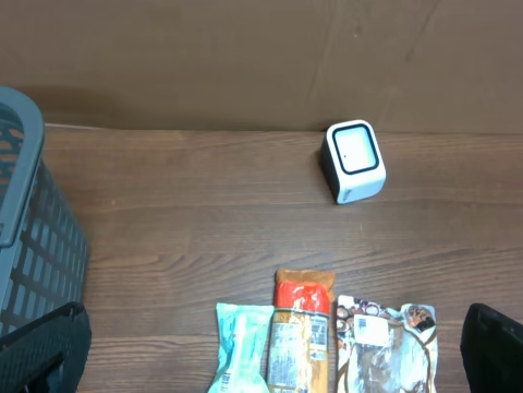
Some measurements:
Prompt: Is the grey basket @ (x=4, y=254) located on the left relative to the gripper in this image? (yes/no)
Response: Yes.

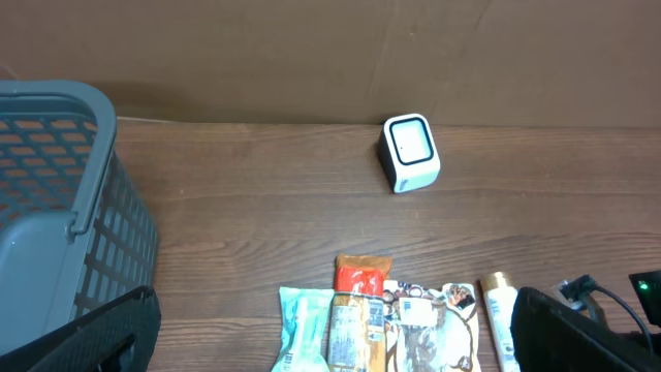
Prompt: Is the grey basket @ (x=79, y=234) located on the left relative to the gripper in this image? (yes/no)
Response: Yes.

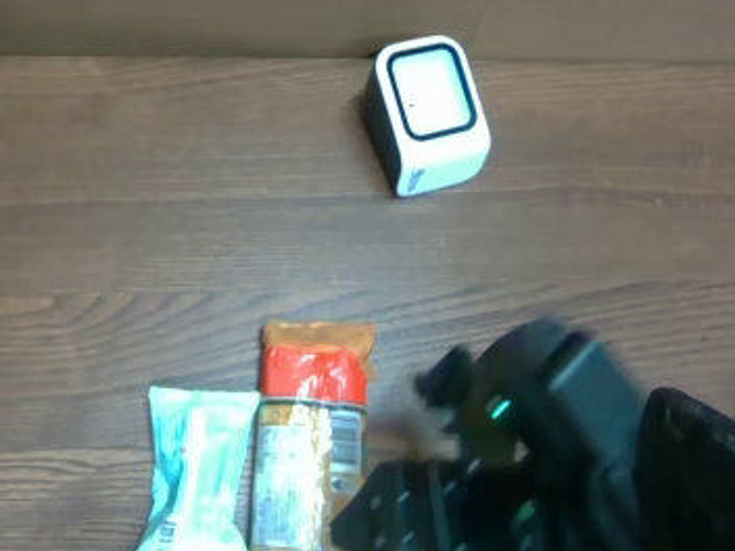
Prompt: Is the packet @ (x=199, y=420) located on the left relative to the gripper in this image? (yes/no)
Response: Yes.

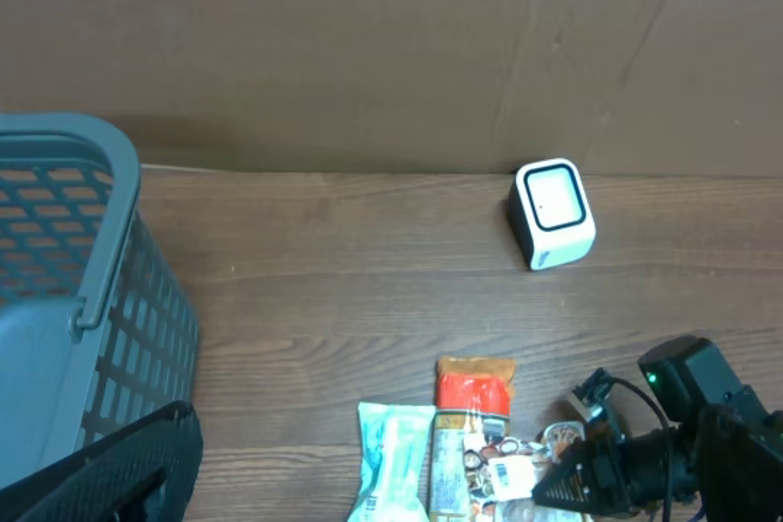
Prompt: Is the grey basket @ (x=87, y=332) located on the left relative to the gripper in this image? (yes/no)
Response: Yes.

